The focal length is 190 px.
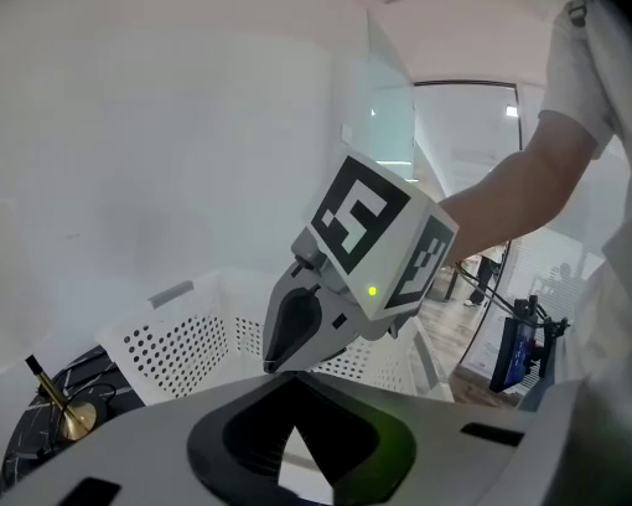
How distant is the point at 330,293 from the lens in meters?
0.145

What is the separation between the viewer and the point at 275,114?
0.601 meters

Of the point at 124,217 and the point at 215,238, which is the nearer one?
the point at 124,217

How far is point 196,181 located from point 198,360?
18.58 inches

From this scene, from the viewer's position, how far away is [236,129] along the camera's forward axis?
1.692 feet

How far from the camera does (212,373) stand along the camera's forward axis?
30.5 cm

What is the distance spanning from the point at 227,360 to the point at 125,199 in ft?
1.584

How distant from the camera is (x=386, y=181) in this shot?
9.2 cm

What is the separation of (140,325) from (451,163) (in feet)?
11.458

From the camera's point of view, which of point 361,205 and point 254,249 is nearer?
point 361,205

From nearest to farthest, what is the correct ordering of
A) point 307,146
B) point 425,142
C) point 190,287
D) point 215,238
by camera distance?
1. point 190,287
2. point 215,238
3. point 307,146
4. point 425,142

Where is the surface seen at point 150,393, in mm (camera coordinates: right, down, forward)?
(-211, 177, 143)

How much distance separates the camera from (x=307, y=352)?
0.141 metres

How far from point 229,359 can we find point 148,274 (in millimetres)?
333

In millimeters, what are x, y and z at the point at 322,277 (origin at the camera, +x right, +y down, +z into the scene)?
(5, 18, 137)

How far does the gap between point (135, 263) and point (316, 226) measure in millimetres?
537

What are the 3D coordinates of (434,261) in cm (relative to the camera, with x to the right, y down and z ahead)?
(6.7, 0.3, 9.8)

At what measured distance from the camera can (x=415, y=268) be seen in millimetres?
91

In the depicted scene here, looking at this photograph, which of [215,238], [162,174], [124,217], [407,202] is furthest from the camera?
[215,238]

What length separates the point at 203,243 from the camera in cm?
51.4

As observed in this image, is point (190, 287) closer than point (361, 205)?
No

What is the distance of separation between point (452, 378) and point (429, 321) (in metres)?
0.856

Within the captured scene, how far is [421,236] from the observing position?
83mm
